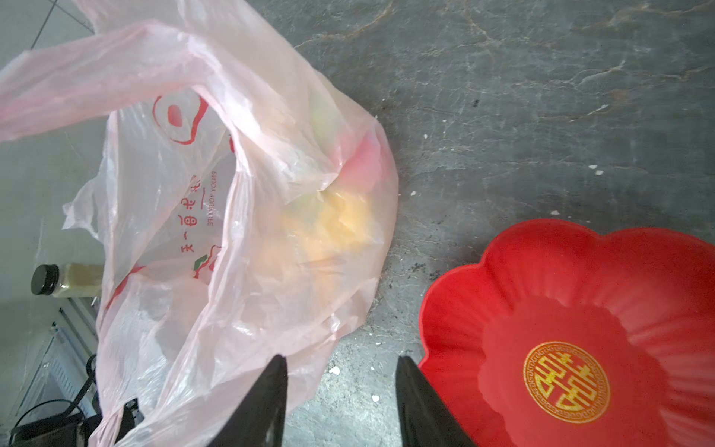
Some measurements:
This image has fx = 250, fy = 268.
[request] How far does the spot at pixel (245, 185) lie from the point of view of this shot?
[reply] ~167 mm
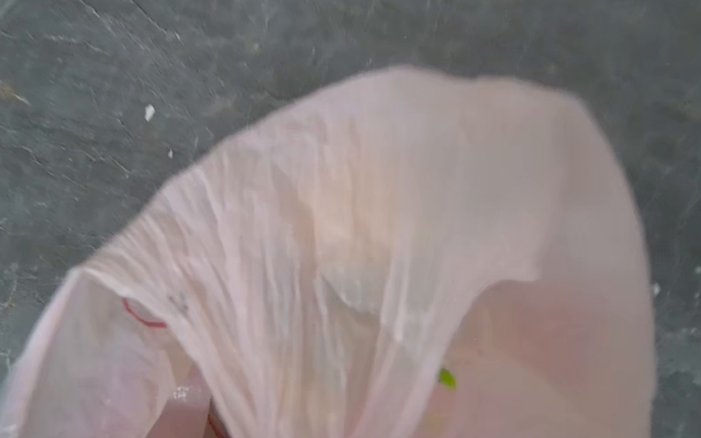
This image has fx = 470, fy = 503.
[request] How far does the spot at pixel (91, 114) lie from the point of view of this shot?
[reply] ~305 mm
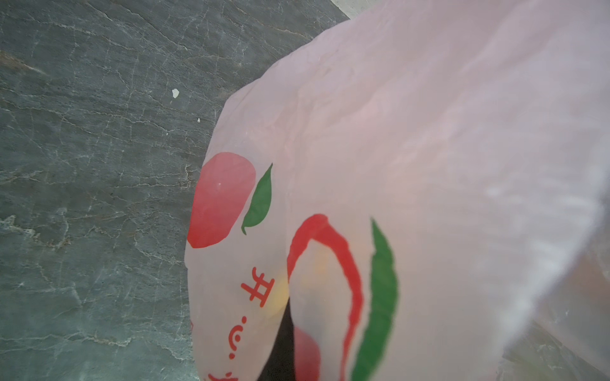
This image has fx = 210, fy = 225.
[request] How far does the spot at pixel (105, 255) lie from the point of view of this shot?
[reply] ~162 mm
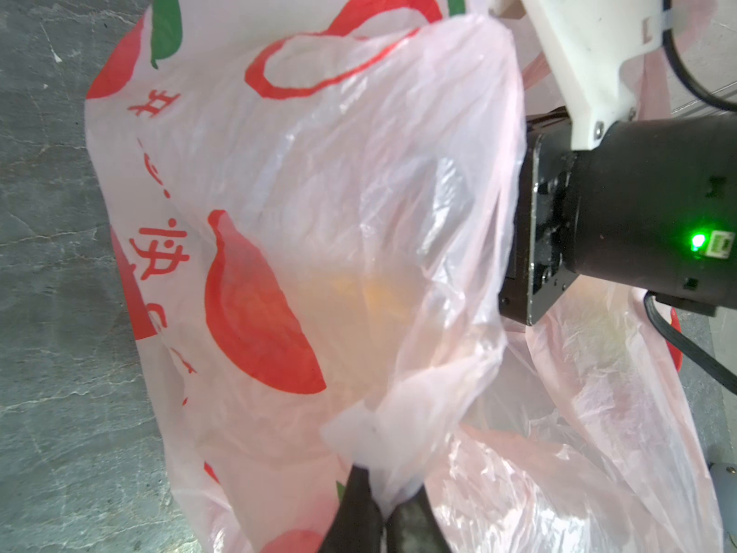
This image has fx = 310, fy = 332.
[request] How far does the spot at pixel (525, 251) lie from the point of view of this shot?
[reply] ~103 mm
